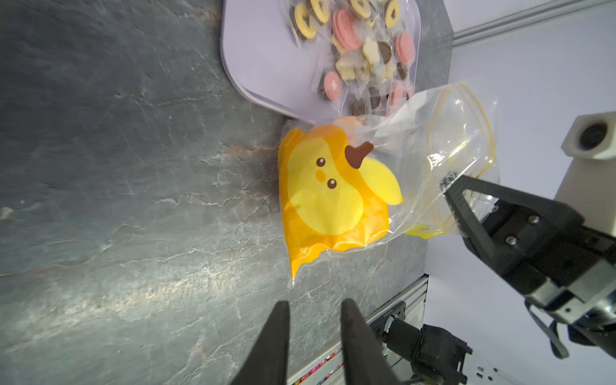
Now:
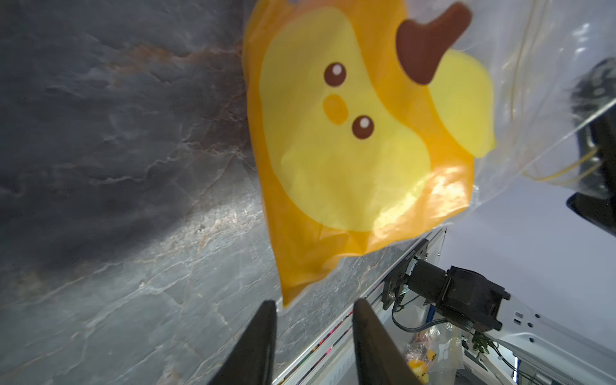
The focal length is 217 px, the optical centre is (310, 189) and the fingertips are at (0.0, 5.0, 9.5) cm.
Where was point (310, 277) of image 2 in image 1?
[304, 254]
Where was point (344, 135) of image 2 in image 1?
[323, 186]
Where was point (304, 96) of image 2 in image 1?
[307, 169]
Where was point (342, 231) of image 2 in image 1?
[322, 234]
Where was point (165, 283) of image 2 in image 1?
[215, 271]
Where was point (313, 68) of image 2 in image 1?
[312, 159]
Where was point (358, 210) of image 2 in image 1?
[330, 223]
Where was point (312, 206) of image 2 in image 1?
[308, 219]
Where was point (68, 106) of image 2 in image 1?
[205, 168]
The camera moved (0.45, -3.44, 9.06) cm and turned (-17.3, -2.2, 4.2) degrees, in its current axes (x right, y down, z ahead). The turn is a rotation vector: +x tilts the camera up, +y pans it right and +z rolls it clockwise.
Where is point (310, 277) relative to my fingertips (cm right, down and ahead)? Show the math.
Match in image 1: (304, 254)
Lens distortion: small
Without the rotation = (304, 254) rotated by (17.3, 2.2, -4.2) degrees = (315, 187)
Shift in y = 187 - 277 = -90 px
Pixels from centre = 187 - 189 = -2 px
Depth = (focal length * move down - pixels from centre * move ahead) / shift = (217 * (-3.44) - (-2) * 9.06) / (-90) = (-746.48 - (-18.12)) / (-90) = -728.36 / (-90) = 8.1 cm
Right of the camera ≈ 0.0 cm
Down from the camera ≈ 3.1 cm
From the fingertips = (right, down, depth) - fingertips = (0.0, 3.1, 8.1) - (0.0, 5.0, 9.5) = (0.0, -1.9, -1.4) cm
Between the fingers? no
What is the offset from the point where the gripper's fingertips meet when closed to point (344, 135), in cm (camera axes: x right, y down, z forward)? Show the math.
Match in image 1: (323, 186)
Lens distortion: small, but non-square pixels can throw off triangulation
Depth ≈ 7.7 cm
Right of the camera = (x - centre x) * depth / focal length = (344 - 310) * 7.7 / 217 = 1.2 cm
Down from the camera = (y - centre y) * depth / focal length = (135 - 189) * 7.7 / 217 = -1.9 cm
From the fingertips = (right, down, depth) - fingertips = (1.2, -1.9, 7.7) - (0.0, 5.0, 9.5) = (1.2, -6.9, -1.8) cm
Between the fingers? no
